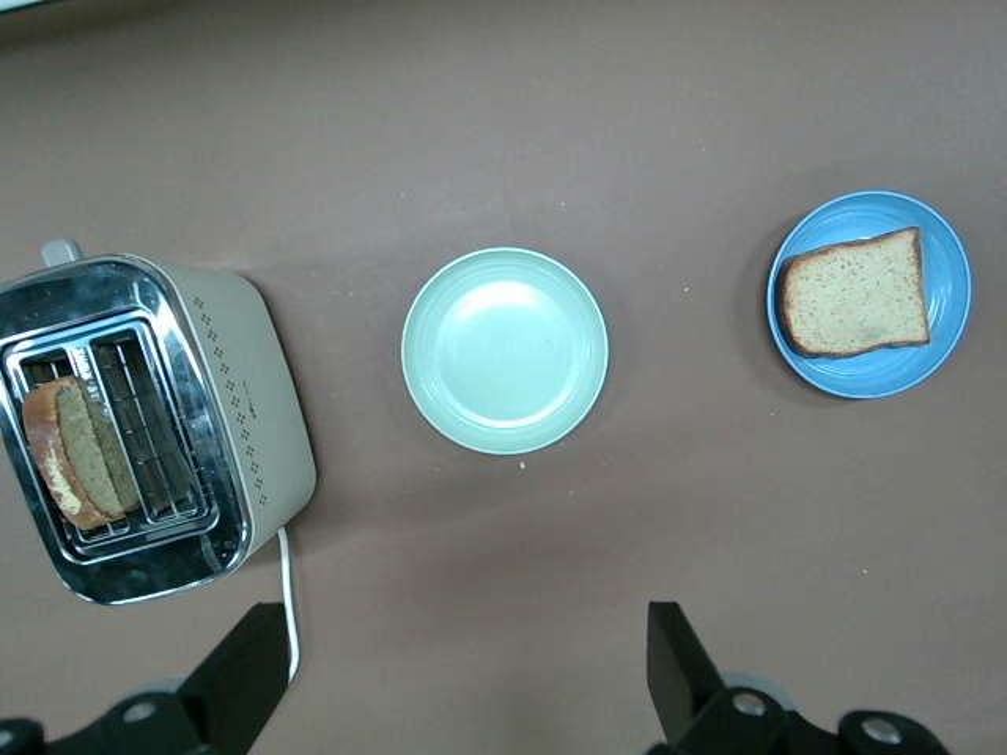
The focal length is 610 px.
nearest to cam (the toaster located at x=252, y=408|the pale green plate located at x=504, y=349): toaster
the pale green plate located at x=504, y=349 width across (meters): 0.198
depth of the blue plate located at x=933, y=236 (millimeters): 586
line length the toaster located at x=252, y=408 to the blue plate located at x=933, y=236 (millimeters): 647
